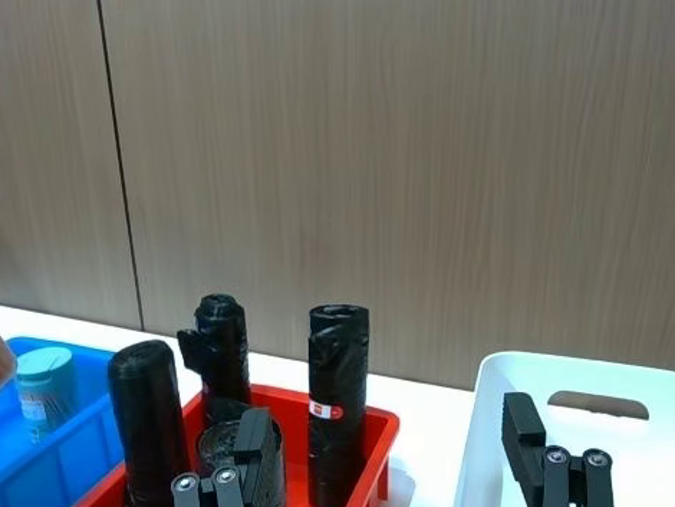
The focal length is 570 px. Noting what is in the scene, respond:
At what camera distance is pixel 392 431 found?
1.455 ft

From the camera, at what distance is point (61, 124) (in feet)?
2.305

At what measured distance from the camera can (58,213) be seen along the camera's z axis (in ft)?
2.466

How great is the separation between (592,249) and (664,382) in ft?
0.469

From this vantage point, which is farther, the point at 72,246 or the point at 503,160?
the point at 72,246

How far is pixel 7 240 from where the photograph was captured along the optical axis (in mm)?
799

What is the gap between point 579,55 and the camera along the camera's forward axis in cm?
47.4

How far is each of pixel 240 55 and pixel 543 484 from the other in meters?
0.552

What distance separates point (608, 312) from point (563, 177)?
142 millimetres

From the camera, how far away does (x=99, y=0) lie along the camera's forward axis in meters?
0.628

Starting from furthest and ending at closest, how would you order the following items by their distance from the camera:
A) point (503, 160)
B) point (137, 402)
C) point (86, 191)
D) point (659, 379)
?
point (86, 191), point (503, 160), point (659, 379), point (137, 402)

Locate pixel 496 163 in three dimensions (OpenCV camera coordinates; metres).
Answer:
(0.152, -0.087, 0.532)

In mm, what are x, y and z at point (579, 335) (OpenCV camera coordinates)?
(244, 83, 556)

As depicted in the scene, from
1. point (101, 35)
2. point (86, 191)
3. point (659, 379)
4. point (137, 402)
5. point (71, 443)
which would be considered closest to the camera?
point (137, 402)

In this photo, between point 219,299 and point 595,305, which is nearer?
point 219,299

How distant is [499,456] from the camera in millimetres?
483

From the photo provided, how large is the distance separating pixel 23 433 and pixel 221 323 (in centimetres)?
27.1

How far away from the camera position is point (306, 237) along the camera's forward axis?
2.081 ft

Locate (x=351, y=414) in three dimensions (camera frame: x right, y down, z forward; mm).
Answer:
(11, 122, 431)

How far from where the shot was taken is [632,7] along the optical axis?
1.469ft

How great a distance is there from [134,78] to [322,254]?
0.292 metres

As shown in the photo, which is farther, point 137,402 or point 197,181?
point 197,181

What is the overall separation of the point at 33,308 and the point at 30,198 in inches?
6.49
